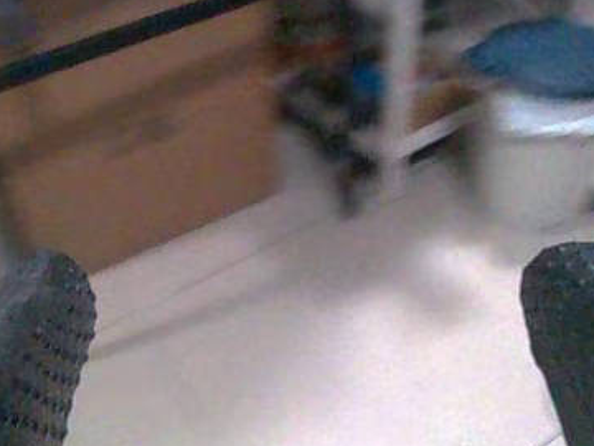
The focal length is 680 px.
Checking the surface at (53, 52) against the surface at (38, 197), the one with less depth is the surface at (53, 52).
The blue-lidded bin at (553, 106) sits 1.007 m from the camera.
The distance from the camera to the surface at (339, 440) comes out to 0.905 m.
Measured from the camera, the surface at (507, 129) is 1.051 m away.
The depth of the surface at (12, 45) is 0.847 m.
